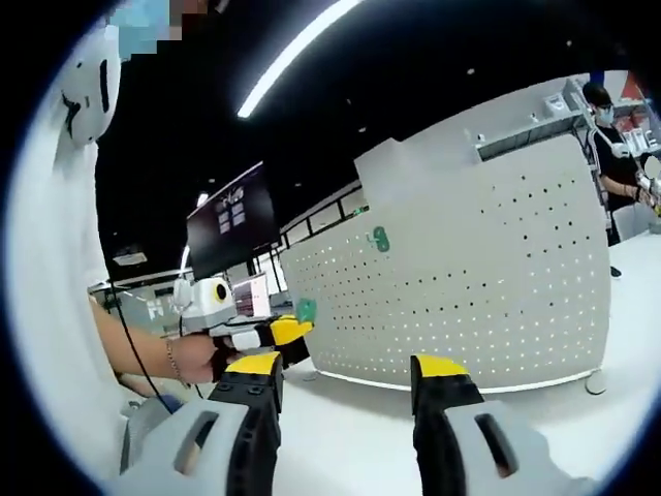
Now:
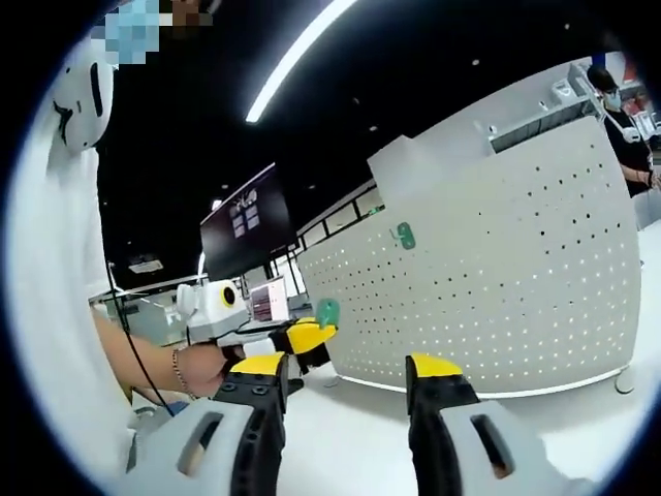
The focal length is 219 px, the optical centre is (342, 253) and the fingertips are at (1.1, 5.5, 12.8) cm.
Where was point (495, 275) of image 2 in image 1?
[474, 276]
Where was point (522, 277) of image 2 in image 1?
[503, 278]
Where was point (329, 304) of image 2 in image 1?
[307, 303]
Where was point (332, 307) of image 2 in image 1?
[309, 306]
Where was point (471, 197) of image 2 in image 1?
[452, 201]
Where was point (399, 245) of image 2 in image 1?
[374, 247]
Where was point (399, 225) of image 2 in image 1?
[375, 229]
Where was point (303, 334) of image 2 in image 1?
[284, 328]
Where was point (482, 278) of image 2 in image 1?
[460, 279]
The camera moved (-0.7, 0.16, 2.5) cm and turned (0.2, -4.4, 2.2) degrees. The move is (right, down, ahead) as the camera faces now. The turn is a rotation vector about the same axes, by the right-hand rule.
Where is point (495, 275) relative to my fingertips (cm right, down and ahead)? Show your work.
In image 1: (474, 276)
Lens distortion: too large to triangulate
Depth ≈ 24.8 cm
Right of the camera ≈ 21.0 cm
Down from the camera ≈ 2.9 cm
Offset = (right, down, depth) − fingertips = (21.0, 2.9, 24.8) − (1.1, 5.5, 12.8) = (19.9, -2.6, 12.0) cm
Is that point where the fingertips would close? no
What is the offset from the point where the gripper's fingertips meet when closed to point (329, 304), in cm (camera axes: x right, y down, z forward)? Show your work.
In image 1: (307, 303)
Lens distortion: small
Without the rotation = (307, 303) rotated by (-0.2, 4.4, -2.2) degrees = (326, 304)
Shift in x = 326 − 329 = -3 px, too small to triangulate
Depth ≈ 22.5 cm
Right of the camera = (x − centre x) × depth / focal length = (329 − 342) × 22.5 / 219 = -1.3 cm
Down from the camera = (y − centre y) × depth / focal length = (304 − 253) × 22.5 / 219 = 5.2 cm
Offset = (right, down, depth) − fingertips = (-1.3, 5.2, 22.5) − (1.1, 5.5, 12.8) = (-2.4, -0.3, 9.7) cm
Is that point where the fingertips would close? no
